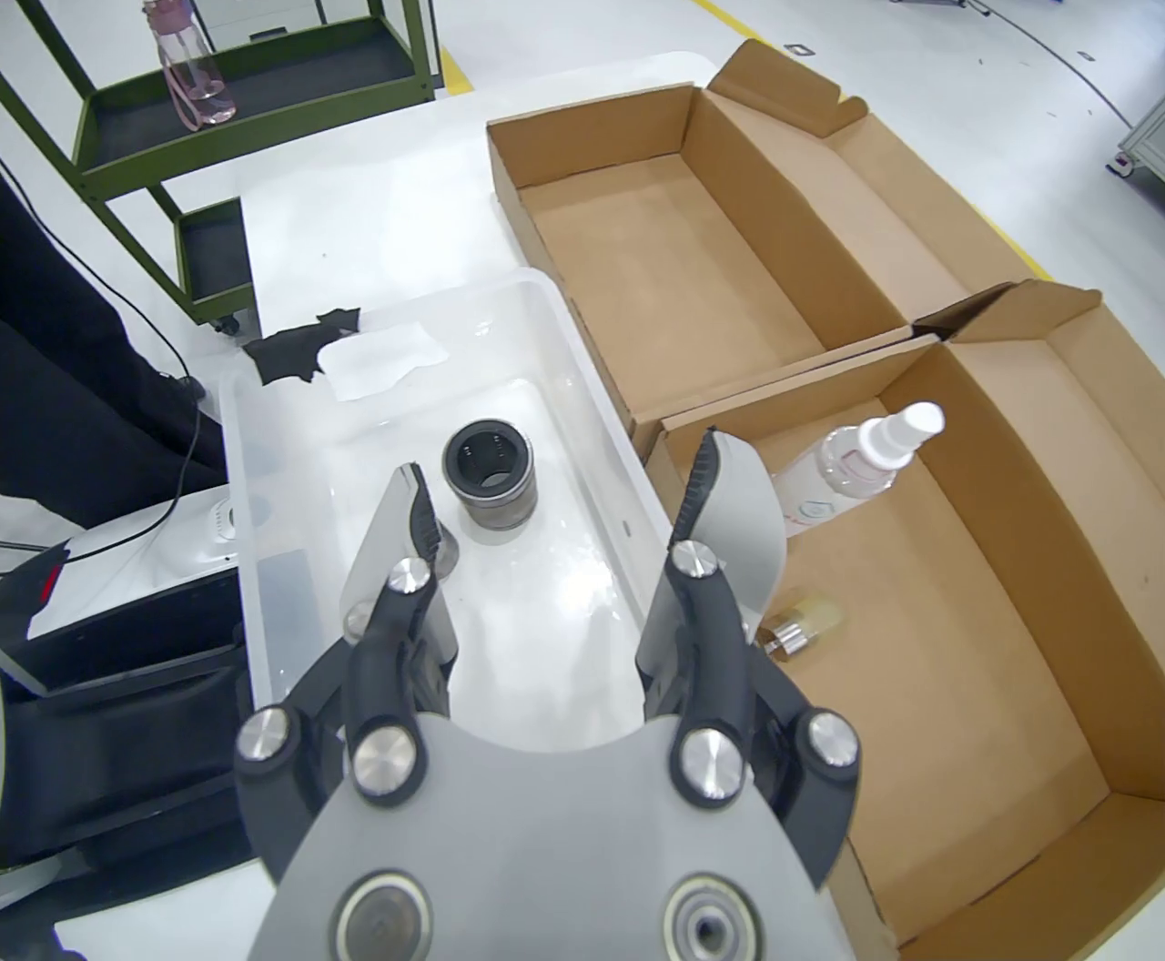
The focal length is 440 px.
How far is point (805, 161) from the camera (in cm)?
38.9
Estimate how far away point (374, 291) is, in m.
0.388
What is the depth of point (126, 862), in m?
0.487
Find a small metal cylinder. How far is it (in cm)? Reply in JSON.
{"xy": [487, 461], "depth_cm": 27.9}
